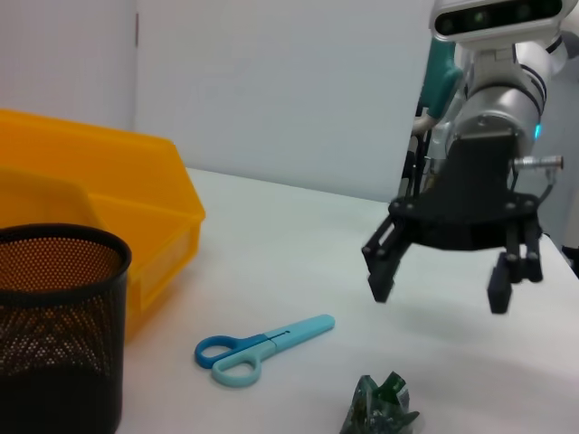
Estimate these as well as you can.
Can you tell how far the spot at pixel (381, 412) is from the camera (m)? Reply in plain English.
The camera is 0.327 meters from the spot at pixel (381, 412).
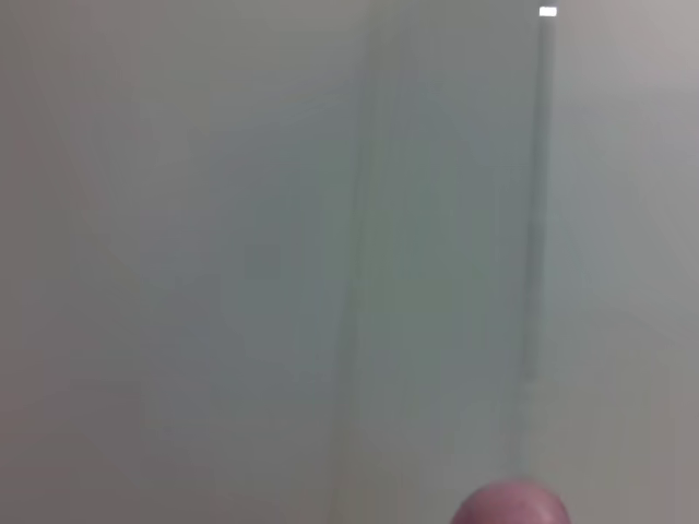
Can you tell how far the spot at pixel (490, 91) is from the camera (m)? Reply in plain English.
The camera is 0.706 meters from the spot at pixel (490, 91).
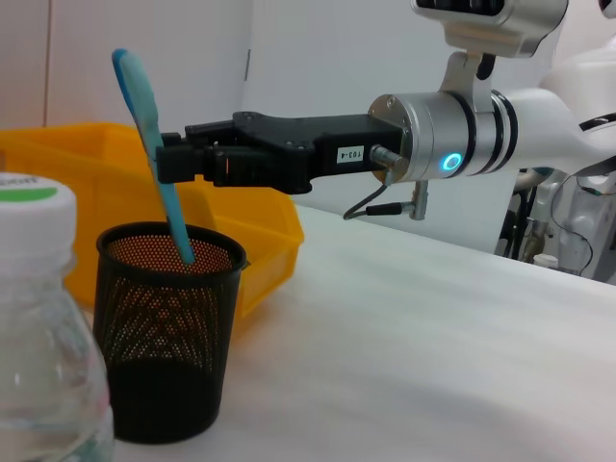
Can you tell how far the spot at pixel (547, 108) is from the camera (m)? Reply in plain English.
The camera is 0.369 meters from the spot at pixel (547, 108).
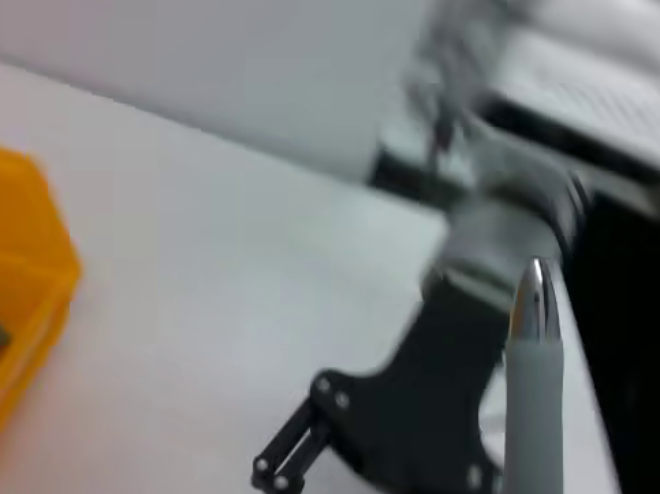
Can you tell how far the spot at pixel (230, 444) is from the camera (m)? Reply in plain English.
The camera is 0.480 meters from the spot at pixel (230, 444).
